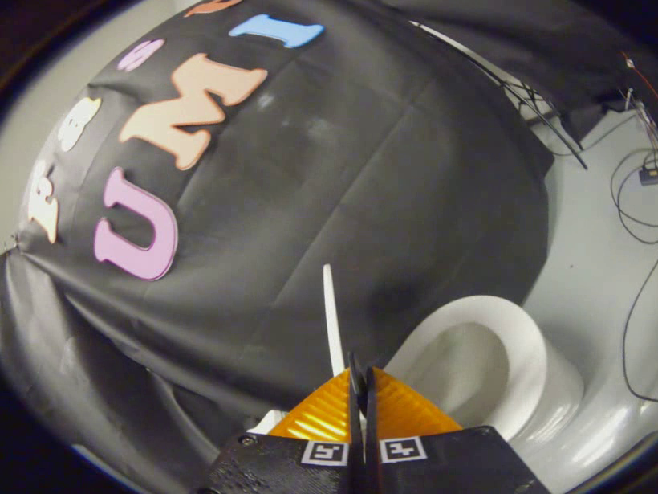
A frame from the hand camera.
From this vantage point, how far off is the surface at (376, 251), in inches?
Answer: About 20.5 inches.
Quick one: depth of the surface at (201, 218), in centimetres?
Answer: Close to 53.2 centimetres.
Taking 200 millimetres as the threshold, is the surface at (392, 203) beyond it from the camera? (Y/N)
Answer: Y
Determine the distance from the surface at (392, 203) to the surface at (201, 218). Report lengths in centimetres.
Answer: Somewhere around 42.2 centimetres.
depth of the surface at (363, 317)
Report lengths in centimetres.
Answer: 53.8 centimetres or so.
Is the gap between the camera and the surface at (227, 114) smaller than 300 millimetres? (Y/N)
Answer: N
